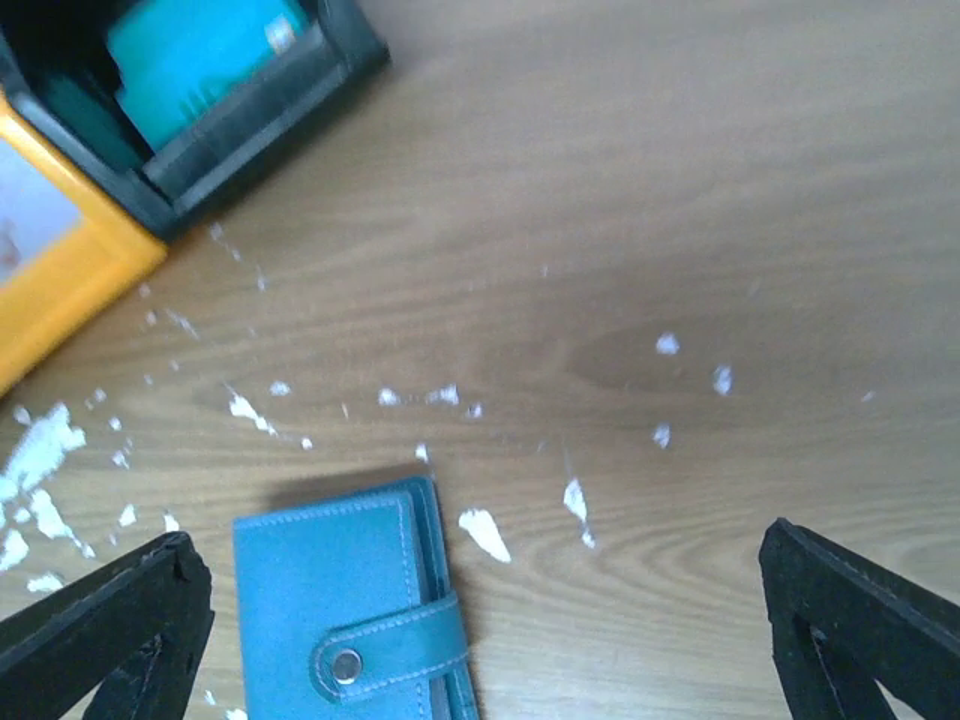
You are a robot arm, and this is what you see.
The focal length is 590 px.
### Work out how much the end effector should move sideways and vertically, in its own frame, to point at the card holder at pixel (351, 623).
4.3 cm to the left, 8.9 cm down

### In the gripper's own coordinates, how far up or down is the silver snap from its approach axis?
9.4 cm down

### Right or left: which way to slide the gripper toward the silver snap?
Left

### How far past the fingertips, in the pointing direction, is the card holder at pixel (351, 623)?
About 6.2 cm

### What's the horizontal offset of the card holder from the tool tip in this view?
4.3 cm to the left

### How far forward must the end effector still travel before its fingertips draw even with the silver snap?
About 5.1 cm

